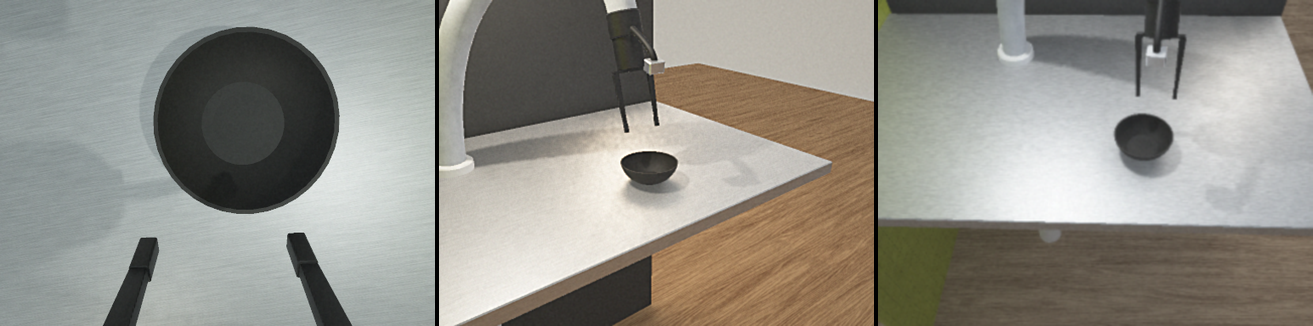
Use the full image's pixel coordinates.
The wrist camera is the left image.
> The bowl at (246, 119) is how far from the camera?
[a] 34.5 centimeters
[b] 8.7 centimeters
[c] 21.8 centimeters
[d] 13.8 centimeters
[c] 21.8 centimeters
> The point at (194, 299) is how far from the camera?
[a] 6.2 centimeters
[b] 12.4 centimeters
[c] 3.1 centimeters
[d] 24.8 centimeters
[d] 24.8 centimeters
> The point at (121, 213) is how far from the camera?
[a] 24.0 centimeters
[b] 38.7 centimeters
[a] 24.0 centimeters
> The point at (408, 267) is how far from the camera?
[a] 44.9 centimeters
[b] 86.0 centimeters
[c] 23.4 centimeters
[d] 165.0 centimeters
[c] 23.4 centimeters
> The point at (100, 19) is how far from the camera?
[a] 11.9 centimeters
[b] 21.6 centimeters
[b] 21.6 centimeters
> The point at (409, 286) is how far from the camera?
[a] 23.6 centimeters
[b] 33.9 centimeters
[a] 23.6 centimeters
